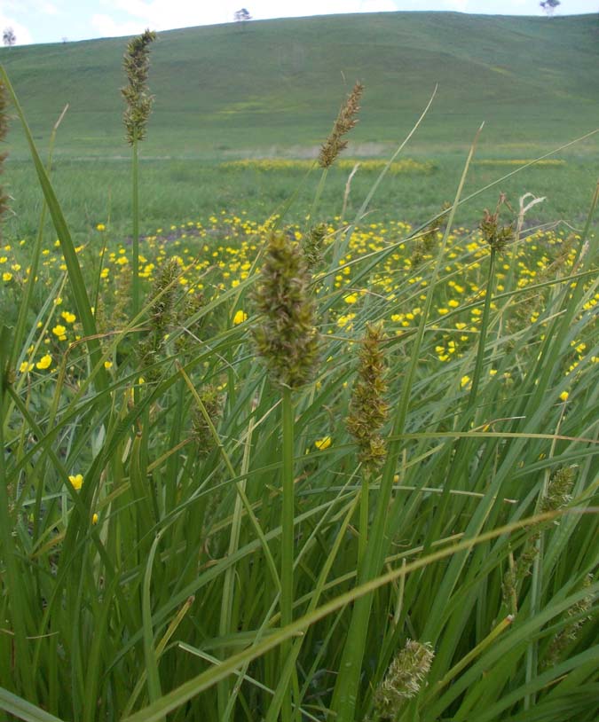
Which of these is closer to the viewer: the carex vulpina specimen located at (286, 314) or the green stalk located at (135, 228)?
carex vulpina specimen

Which of these is closer to the viewer: pixel (90, 537) or pixel (288, 373)?
pixel (288, 373)

Guess how far pixel (368, 361) is from the lens. Report lengths in m. Number only.
0.348

Looking at this photo, what's the depth of pixel (274, 308)? Report lengths in m. Number only.
0.326

need distance the carex vulpina specimen located at (286, 314) to the green stalk located at (135, 228)
Report lengths in m. Number only.
0.196

